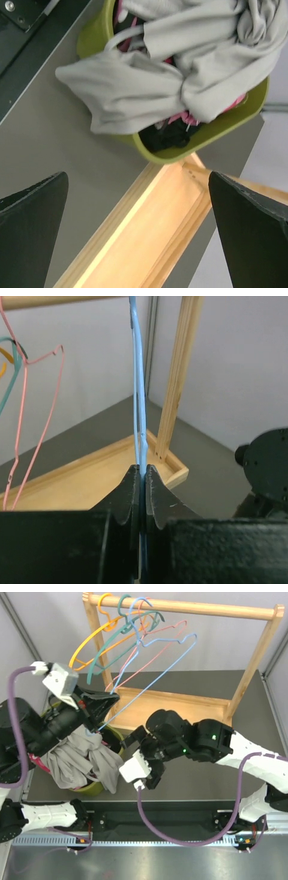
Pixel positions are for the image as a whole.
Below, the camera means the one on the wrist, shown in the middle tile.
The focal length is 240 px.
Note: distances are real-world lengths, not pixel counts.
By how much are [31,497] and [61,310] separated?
561 mm

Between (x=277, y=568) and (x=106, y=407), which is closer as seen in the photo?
(x=277, y=568)

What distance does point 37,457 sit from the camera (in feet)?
2.714

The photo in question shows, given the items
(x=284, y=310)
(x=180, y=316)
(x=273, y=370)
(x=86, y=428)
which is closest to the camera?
(x=180, y=316)

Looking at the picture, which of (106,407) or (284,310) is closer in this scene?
(284,310)

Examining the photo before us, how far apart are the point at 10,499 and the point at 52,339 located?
487mm

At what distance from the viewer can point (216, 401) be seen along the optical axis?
931mm

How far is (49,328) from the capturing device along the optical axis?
0.671 metres

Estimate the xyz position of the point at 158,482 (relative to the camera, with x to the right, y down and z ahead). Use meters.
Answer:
(0.007, 0.020, 0.112)

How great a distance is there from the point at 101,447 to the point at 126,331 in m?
0.456

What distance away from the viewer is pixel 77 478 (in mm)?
774

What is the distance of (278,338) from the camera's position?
68.3 cm

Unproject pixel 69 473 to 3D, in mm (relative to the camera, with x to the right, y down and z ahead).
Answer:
(-246, 110, 768)

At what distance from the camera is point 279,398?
76.1 centimetres

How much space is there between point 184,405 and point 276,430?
2.921 ft

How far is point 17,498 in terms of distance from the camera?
2.133 feet

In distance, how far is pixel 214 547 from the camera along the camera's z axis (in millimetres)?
31
